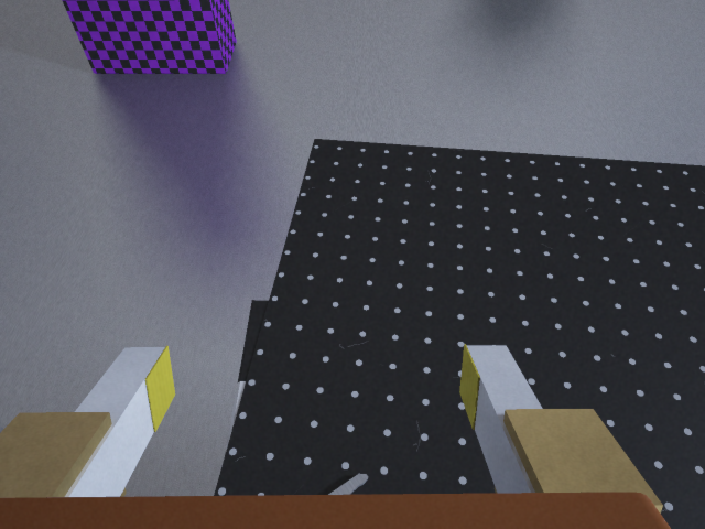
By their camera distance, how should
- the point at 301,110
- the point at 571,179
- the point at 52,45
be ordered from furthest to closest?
1. the point at 52,45
2. the point at 301,110
3. the point at 571,179

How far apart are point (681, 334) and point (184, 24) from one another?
1619 millimetres

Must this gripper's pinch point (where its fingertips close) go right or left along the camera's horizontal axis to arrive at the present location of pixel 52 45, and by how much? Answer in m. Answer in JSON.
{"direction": "left", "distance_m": 1.054}

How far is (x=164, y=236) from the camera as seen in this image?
1202 mm

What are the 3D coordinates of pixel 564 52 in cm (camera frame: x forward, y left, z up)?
(173.4, -72.7, 72.7)

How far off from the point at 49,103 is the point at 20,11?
2.384 ft

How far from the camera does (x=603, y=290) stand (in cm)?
32.7

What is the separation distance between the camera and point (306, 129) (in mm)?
1466

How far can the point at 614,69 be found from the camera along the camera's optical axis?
5.441 feet

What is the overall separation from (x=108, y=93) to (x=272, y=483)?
166.3cm

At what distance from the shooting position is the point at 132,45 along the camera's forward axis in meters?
1.593

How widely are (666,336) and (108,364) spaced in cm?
96.4

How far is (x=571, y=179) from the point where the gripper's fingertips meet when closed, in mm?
305

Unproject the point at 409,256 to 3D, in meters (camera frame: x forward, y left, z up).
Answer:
(0.347, -0.039, 0.006)

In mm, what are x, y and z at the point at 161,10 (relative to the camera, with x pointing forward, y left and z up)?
(1507, 570, 757)

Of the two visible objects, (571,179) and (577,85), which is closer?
(571,179)

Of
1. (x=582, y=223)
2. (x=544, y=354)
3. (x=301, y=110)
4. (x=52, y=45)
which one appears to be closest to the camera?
(x=544, y=354)

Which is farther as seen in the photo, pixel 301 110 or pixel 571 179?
pixel 301 110

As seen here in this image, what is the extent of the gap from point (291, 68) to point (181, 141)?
0.481 metres

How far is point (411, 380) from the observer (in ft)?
0.945

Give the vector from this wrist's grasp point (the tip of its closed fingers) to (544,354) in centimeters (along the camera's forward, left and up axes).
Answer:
(12.1, -12.6, -1.6)

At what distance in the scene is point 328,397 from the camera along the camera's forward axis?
28.2 cm

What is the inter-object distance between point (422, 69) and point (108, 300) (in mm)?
1195

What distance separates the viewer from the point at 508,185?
1.287 ft

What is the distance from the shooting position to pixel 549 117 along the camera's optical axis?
1.494 m
